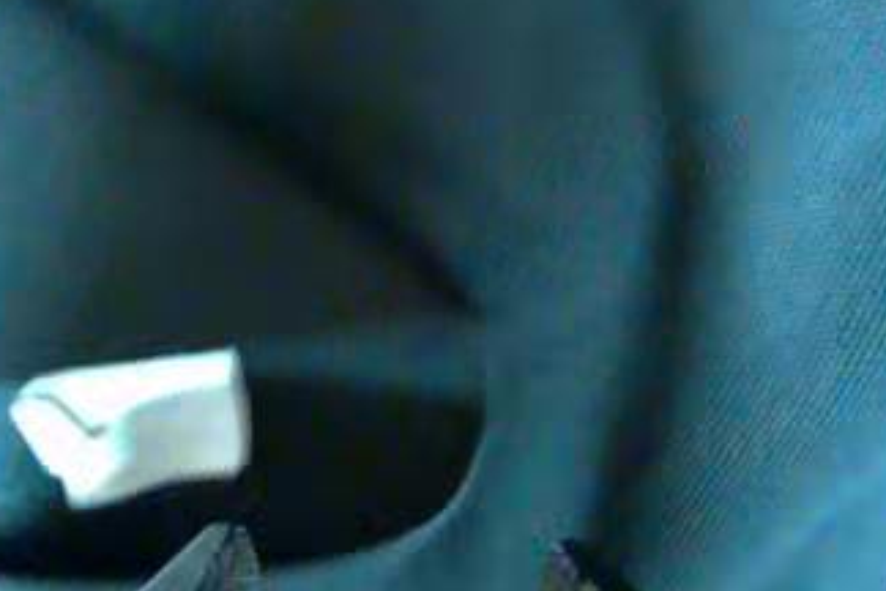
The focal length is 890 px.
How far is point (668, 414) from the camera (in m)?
0.12
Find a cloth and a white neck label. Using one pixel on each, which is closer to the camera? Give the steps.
Cloth: pixel (810, 176), depth: about 10.7 cm
White neck label: pixel (132, 425), depth: about 12.9 cm
Comparison: 10.7 < 12.9
Closer to the camera: cloth
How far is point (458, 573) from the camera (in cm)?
14.0
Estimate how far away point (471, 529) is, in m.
0.14
